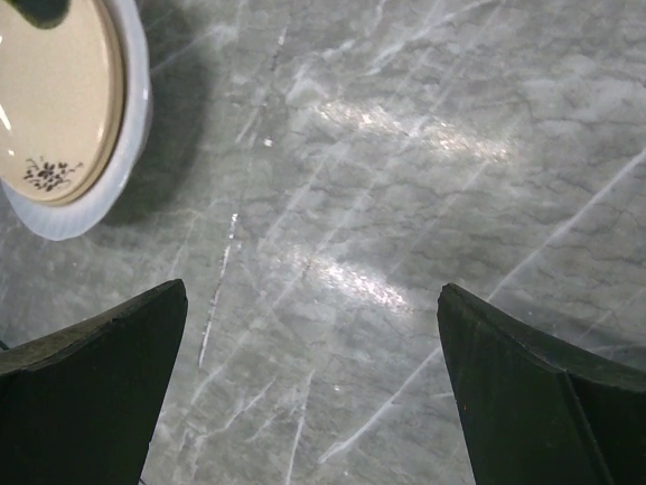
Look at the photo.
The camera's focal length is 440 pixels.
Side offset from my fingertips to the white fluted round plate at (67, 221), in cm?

Roughly 16.1 cm left for the white fluted round plate at (67, 221).

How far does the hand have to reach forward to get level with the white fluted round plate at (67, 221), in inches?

Still 4.2 in.

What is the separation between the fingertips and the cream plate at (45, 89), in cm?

Looks like 26.1 cm.

